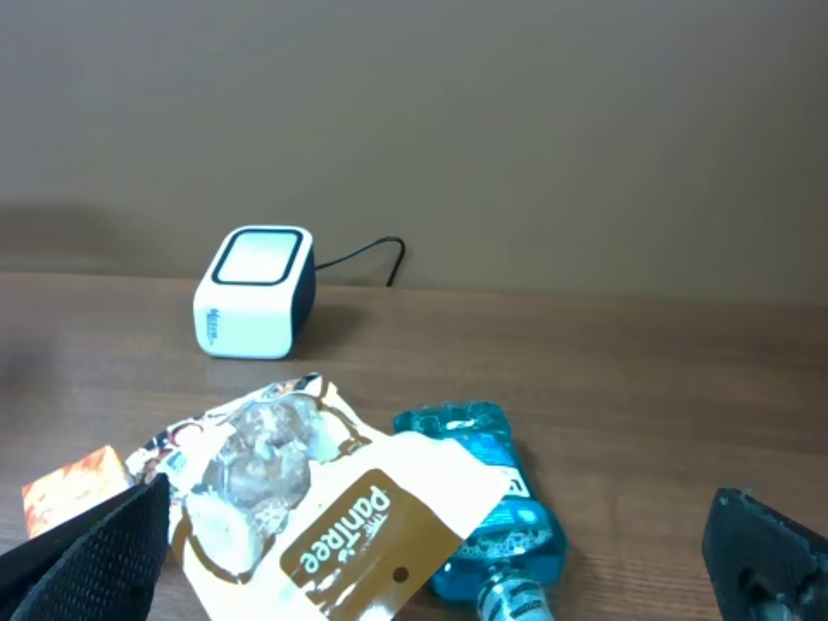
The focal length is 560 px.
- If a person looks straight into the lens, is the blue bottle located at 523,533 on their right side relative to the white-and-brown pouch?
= no
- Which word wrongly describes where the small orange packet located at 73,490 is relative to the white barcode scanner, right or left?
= right
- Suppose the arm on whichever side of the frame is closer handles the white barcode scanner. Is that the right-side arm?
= no
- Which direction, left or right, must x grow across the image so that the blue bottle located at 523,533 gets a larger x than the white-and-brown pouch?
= right
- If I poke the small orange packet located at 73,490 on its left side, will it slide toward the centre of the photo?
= yes
